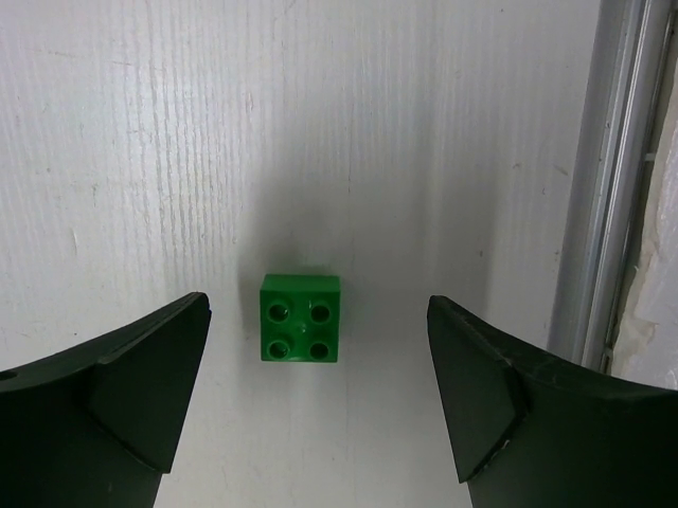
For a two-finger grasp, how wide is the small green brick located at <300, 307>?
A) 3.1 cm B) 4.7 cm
A) 3.1 cm
